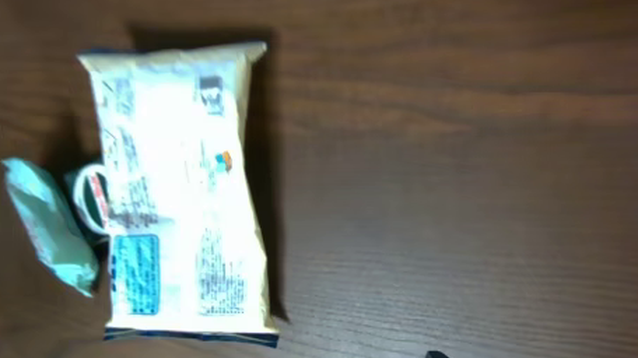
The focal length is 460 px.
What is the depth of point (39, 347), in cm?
45.3
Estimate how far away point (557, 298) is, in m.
0.27
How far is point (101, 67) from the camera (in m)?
0.30
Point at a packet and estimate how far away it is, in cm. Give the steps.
Pixel: (188, 266)
Edges: (172, 50), (183, 335)
Size in pixels = √((183 − 172)² + (335 − 50)²) = 285 px
Real size ≈ 19.6 cm
Depth = focal length × real size ÷ size in pixels = 460 × 19.6 ÷ 285 = 31.6 cm
